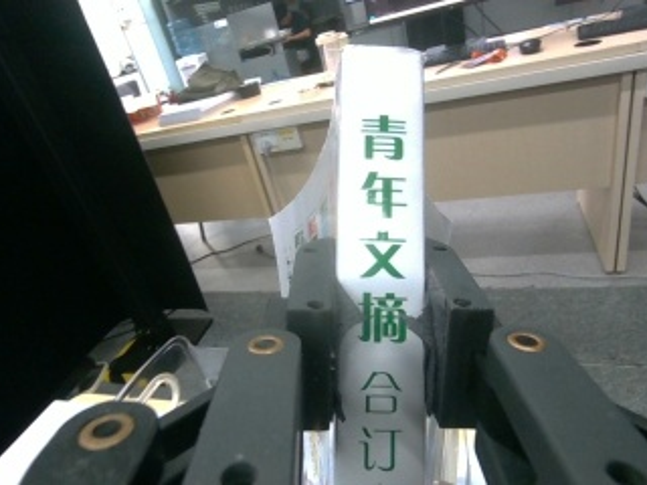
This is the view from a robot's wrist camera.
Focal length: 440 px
1. Estimate the camera's range to point (368, 292). I need it in centimetres. Format: JSON
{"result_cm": 9}
2. Quick one: depth of point (96, 267) (centimetres)? Format: JSON
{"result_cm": 161}
3. Is point (106, 100) in front of point (144, 296), as seen from the camera? Format: JSON
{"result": true}
4. Guess how far point (235, 152) is from the lens. I need it in centimetres. Format: JSON
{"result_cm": 164}
5. Depth to point (443, 199), please. I need it in centimetres. Format: JSON
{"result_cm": 151}
6. Compute the depth of point (261, 417) in camera coordinates. I need it in centimetres. Format: JSON
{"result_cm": 6}
